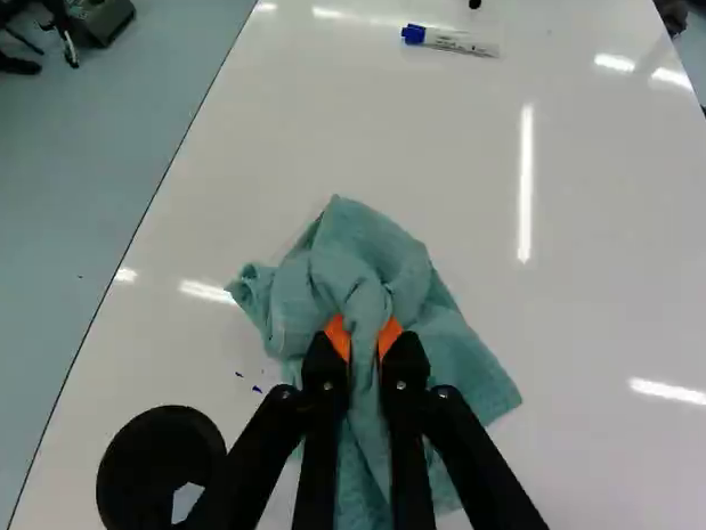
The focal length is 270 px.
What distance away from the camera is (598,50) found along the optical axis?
0.356 metres

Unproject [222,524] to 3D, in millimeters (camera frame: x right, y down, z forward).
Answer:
(-38, 77, 76)

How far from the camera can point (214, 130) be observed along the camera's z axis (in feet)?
0.980

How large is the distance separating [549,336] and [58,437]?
0.381m

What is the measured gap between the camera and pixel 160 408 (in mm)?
196

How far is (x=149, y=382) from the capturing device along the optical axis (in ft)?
0.669

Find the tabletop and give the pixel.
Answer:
(603, 323)

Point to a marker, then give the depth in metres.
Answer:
(451, 40), 0.343 metres

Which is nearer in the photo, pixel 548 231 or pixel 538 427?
pixel 538 427

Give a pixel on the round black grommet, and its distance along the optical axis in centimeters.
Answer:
[159, 466], 18.0 centimeters

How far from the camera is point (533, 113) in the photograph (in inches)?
12.16

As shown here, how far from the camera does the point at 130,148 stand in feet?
3.977

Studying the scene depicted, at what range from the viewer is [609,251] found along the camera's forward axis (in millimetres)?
243

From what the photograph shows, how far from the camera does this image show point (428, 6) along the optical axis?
384 mm

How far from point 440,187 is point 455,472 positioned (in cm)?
23.5

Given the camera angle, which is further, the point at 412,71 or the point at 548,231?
the point at 412,71

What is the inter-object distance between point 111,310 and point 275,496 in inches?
7.64

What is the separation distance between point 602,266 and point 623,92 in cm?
25.6

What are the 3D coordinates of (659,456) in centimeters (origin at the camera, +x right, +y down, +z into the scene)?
(23.0, 14.3, 17.9)

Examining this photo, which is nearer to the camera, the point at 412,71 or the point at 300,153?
the point at 300,153

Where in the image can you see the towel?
(370, 268)
